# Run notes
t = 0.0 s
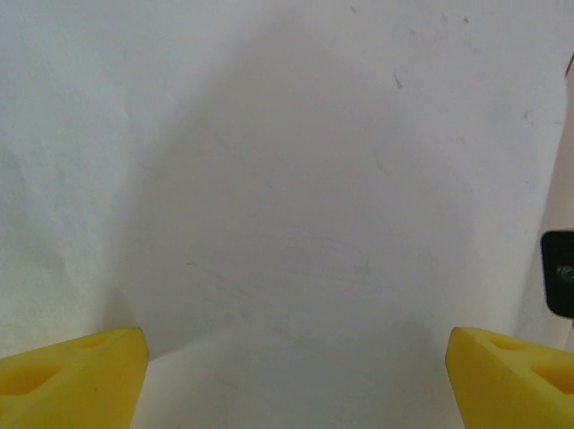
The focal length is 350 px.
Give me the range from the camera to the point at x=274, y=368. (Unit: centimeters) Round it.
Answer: about 13 cm
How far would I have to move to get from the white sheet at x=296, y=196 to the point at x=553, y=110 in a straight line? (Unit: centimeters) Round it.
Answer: about 26 cm
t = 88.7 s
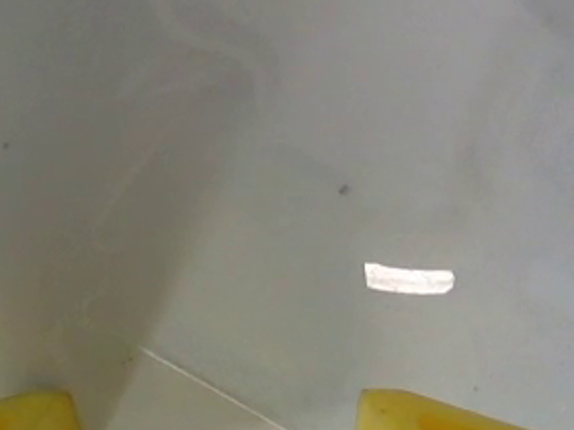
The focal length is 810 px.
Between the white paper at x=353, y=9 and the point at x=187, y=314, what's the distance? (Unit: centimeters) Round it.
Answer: about 4 cm
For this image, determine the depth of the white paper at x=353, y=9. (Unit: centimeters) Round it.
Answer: about 9 cm
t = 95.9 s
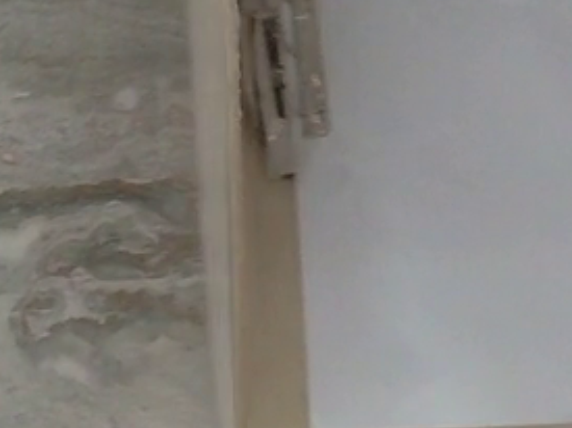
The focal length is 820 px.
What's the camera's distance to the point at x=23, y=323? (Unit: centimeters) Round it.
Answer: about 34 cm
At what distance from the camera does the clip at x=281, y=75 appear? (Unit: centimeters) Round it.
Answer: about 33 cm
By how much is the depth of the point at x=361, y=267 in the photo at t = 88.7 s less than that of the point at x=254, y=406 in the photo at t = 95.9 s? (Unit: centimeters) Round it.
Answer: 20 cm
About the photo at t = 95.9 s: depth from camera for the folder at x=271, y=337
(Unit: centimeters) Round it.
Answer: about 31 cm
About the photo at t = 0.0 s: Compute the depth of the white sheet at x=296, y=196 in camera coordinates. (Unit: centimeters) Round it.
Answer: about 13 cm
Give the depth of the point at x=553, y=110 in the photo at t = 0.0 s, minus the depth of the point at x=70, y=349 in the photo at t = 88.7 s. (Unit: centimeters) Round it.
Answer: 19 cm
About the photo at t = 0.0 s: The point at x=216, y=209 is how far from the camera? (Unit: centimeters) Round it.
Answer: about 11 cm
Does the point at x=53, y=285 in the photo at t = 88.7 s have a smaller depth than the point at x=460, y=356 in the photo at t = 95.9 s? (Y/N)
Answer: Y
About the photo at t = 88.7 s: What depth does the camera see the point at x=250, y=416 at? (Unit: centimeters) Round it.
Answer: about 10 cm
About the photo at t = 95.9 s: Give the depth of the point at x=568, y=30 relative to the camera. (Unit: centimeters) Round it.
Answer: about 30 cm
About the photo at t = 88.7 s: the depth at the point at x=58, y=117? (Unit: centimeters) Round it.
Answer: about 8 cm
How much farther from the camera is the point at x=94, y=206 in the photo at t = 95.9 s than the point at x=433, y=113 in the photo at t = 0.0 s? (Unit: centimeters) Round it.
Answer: 17 cm
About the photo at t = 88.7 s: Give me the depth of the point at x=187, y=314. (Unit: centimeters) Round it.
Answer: about 9 cm
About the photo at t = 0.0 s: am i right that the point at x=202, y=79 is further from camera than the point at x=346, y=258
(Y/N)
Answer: N
